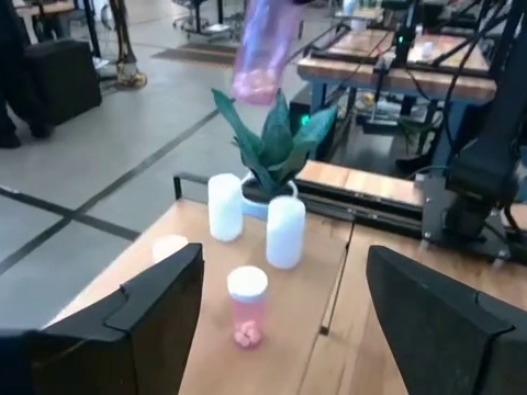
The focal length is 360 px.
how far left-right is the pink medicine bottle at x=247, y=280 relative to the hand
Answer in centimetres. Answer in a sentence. Taken left-right from the claw, the pink medicine bottle at x=247, y=280 is located 2 centimeters left.
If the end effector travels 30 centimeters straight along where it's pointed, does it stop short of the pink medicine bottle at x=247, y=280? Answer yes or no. No.
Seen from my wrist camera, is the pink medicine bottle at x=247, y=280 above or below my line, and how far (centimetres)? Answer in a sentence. The gripper's vertical error to the pink medicine bottle at x=247, y=280, expressed in its own frame, is 8 centimeters down.
